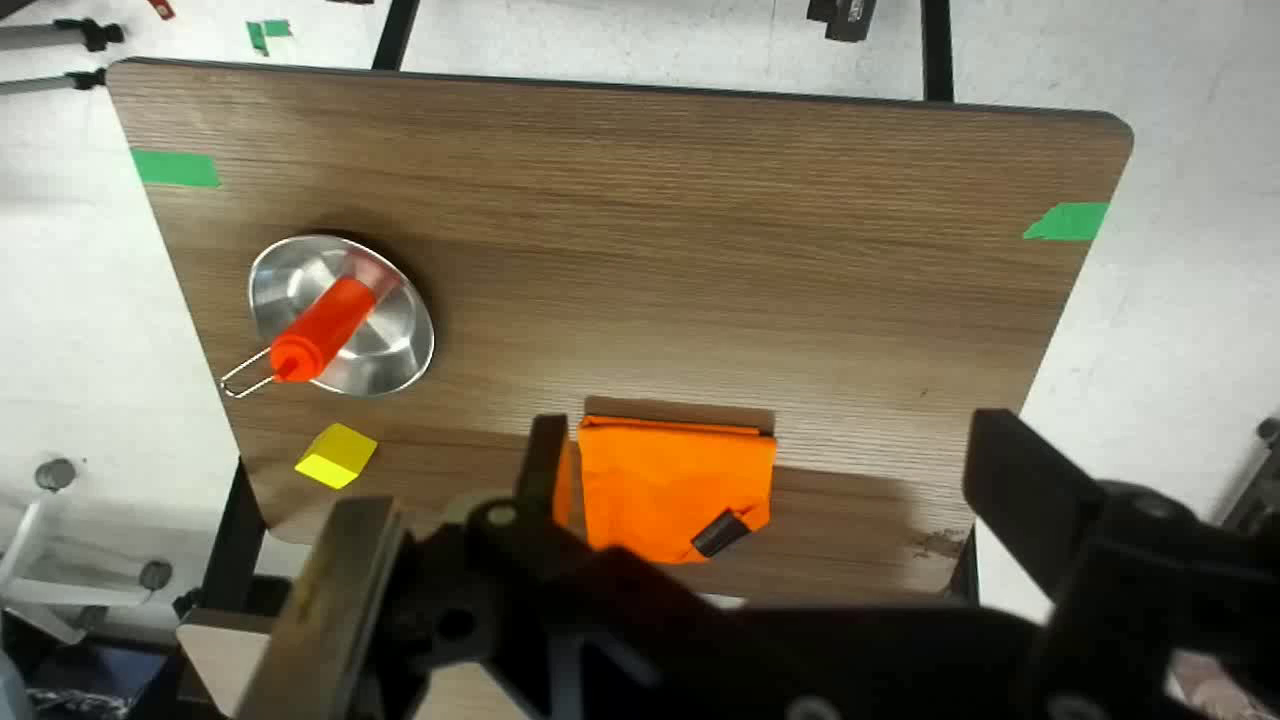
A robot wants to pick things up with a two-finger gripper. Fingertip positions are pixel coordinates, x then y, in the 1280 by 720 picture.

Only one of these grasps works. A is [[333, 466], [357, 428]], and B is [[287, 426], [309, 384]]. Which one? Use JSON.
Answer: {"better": "A", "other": "misses"}

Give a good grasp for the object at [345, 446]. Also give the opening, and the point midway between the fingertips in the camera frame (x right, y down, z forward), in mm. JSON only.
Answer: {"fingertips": [[289, 429], [394, 459]], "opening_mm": 89, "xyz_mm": [-251, 68, 613]}

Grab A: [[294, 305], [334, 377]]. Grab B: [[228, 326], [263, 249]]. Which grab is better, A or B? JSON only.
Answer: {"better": "A", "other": "misses"}

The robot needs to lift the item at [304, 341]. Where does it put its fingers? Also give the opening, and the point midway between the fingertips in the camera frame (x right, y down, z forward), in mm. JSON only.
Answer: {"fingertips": [[276, 315], [346, 368]], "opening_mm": 55, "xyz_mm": [-218, -14, 484]}

